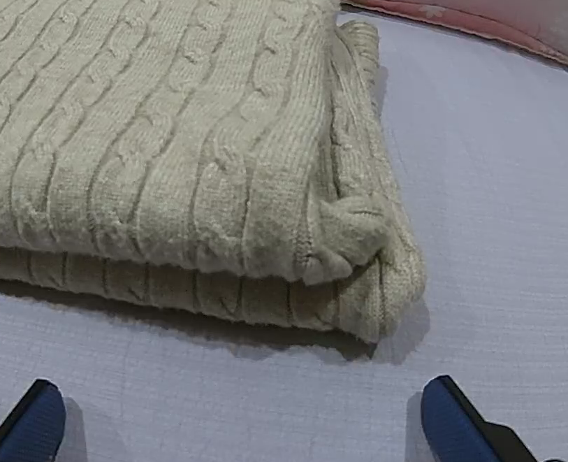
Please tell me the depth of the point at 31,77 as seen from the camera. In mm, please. 127
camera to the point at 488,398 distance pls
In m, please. 0.114
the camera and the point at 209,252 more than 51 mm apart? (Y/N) Y
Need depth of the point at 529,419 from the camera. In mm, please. 109
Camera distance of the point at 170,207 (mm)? 99
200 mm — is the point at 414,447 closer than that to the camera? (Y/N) Y
